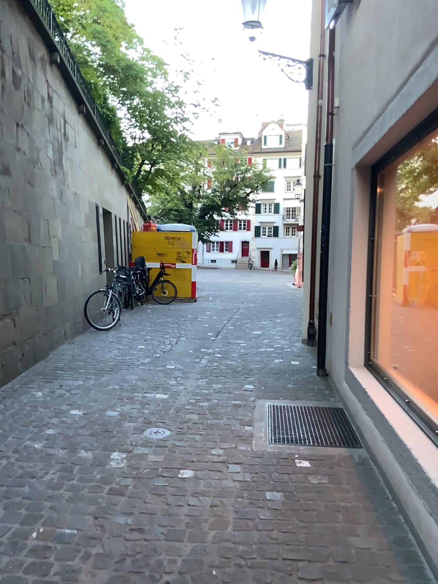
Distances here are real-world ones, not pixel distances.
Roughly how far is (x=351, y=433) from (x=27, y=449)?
2.31 m

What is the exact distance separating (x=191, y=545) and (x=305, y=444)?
137cm

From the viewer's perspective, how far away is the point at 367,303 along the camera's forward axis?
412 centimetres

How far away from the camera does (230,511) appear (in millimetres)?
2463

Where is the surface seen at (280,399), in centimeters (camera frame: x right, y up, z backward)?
(57, -103, -440)

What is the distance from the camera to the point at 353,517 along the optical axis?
2.38 metres

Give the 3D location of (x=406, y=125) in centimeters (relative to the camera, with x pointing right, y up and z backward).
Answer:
(101, 86, -259)

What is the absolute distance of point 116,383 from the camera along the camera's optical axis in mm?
4781

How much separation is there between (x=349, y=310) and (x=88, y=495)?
8.44 feet

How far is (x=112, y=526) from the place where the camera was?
231 centimetres

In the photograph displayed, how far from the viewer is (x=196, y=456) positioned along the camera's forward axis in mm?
3131

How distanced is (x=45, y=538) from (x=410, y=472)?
1.71 meters

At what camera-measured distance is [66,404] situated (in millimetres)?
4062

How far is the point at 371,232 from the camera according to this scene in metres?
4.03

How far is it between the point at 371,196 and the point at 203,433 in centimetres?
233

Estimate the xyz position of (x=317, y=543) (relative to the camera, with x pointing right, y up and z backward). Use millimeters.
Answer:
(447, -1161, -2182)

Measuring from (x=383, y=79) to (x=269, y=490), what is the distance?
250cm

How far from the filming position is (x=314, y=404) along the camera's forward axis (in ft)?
14.1
